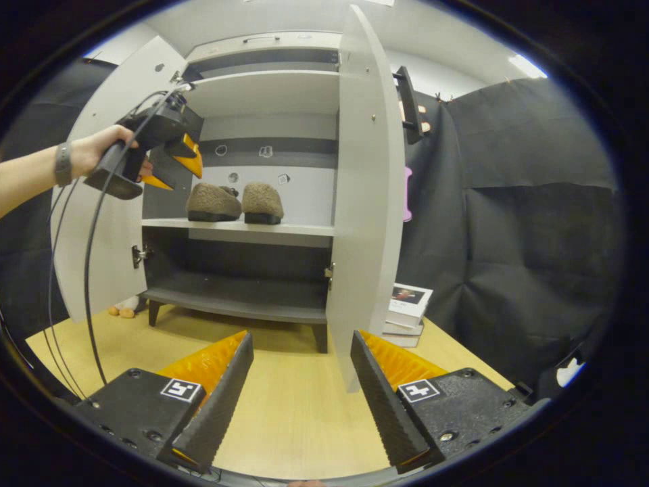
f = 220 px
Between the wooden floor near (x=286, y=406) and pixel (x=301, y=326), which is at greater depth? pixel (x=301, y=326)
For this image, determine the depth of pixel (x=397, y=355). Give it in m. 0.104
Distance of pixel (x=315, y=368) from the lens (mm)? 383
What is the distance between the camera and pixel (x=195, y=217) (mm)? 372
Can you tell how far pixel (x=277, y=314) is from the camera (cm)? 39.9
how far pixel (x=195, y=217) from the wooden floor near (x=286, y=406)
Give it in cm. 43.6
